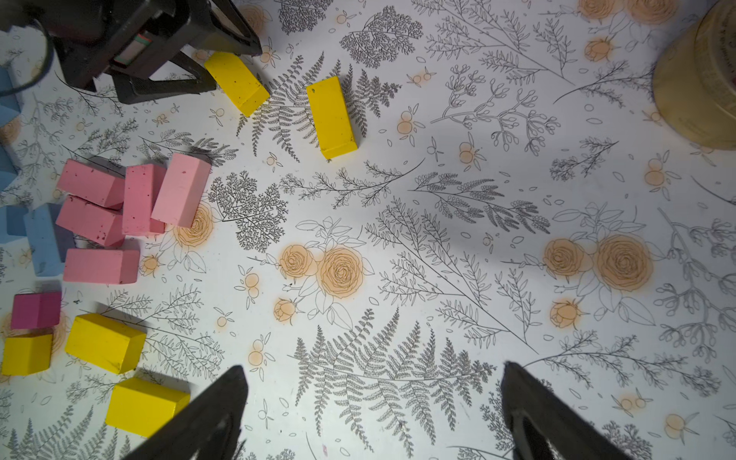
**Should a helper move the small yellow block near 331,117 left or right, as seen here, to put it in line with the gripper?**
right

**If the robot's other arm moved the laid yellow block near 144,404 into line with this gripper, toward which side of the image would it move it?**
right

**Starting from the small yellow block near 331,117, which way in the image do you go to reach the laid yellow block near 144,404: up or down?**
down

